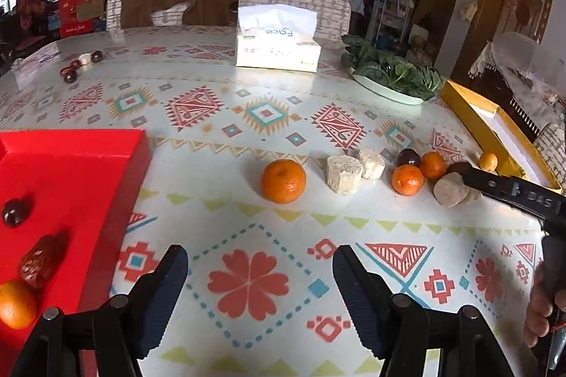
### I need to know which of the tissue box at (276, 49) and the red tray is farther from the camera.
The tissue box.

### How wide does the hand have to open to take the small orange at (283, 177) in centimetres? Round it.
4 cm.

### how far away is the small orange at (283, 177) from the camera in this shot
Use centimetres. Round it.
20 cm.

